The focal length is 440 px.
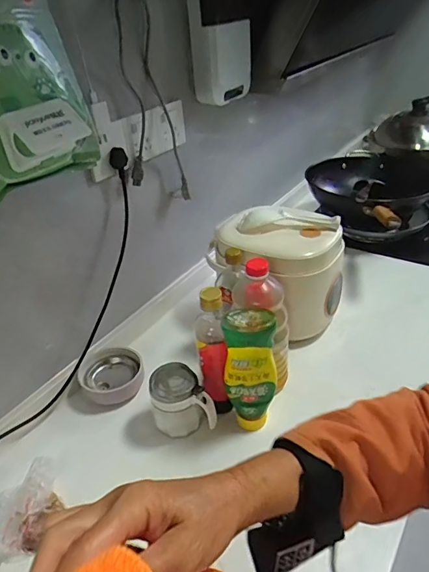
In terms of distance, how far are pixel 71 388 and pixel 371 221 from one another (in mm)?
841

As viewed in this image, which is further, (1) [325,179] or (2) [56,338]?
(1) [325,179]

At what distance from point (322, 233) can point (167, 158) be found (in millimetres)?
345

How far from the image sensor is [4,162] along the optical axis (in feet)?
1.643

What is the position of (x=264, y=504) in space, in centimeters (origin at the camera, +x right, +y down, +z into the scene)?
(3.3, 14.2, 28.6)

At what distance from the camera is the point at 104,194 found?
2.636ft

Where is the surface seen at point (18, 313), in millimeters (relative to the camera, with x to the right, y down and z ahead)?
(-343, 48, 766)

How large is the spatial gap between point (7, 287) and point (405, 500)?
0.666m

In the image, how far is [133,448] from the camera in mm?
734

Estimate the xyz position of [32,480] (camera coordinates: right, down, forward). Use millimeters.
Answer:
(-261, 278, 627)

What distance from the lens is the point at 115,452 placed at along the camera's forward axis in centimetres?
72.9

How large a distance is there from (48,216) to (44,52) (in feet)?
0.949

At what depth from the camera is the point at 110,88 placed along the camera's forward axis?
76.1 cm

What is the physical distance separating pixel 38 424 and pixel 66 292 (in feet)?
0.791

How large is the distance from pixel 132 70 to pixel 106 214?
0.835 feet

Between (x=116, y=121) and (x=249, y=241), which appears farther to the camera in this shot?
(x=249, y=241)

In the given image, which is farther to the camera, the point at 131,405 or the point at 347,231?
the point at 347,231

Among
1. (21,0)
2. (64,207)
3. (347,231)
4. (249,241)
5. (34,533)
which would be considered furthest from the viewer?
(347,231)

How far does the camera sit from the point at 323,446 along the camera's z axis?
31.4 cm

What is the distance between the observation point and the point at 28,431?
0.766 meters

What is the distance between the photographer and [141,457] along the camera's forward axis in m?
0.725

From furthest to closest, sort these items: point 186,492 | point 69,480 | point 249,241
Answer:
1. point 249,241
2. point 69,480
3. point 186,492

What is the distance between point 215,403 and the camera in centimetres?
72.8
